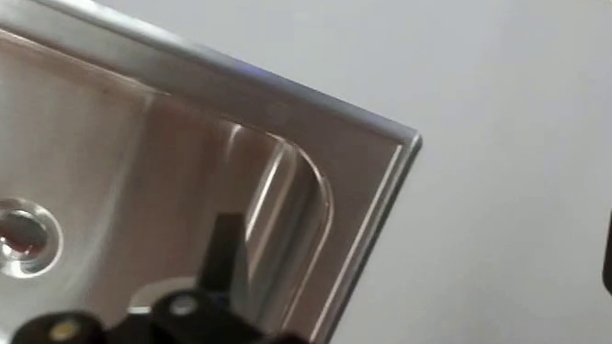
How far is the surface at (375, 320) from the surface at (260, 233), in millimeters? Around 119 millimeters, point to point.
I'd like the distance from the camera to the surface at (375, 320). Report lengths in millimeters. Approximately 440 millimeters.
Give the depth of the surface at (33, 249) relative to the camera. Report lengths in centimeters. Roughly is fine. About 54 centimeters.
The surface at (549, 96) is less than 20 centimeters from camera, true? no
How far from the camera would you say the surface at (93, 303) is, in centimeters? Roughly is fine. 55 centimeters from the camera.
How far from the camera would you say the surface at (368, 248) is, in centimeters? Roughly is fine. The surface at (368, 248) sits about 42 centimeters away.
